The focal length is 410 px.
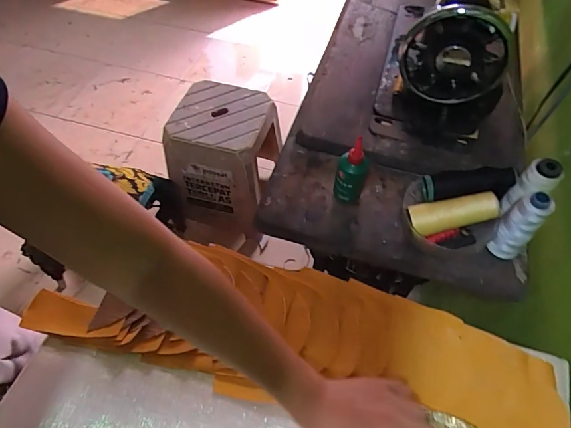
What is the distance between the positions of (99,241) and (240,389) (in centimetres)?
25.7

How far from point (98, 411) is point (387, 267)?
1.314 ft

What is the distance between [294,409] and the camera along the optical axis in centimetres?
36.6

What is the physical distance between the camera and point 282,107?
1.94 metres

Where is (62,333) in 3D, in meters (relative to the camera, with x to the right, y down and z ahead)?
(-0.273, 0.146, 0.498)

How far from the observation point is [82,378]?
0.47m

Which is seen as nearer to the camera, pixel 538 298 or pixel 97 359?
pixel 97 359

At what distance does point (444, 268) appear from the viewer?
56.6 centimetres

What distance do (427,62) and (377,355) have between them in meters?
0.40

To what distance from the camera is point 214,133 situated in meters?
1.20

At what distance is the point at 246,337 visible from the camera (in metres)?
0.36

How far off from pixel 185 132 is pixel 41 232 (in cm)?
95.9

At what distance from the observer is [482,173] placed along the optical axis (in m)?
0.55

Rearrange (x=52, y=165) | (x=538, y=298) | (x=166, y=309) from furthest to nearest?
(x=538, y=298)
(x=166, y=309)
(x=52, y=165)

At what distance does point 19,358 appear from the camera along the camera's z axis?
504 millimetres

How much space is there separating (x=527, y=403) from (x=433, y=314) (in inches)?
5.14

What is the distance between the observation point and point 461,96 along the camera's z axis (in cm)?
59.0

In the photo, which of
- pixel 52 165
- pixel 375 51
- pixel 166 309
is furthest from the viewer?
pixel 375 51

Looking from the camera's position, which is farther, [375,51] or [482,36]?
[375,51]

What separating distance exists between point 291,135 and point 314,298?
0.30 m

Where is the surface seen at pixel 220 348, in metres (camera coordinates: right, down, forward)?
(-0.057, 0.118, 0.357)

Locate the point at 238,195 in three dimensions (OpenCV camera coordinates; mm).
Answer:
(-149, -60, 1283)

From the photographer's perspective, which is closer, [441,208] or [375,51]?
[441,208]
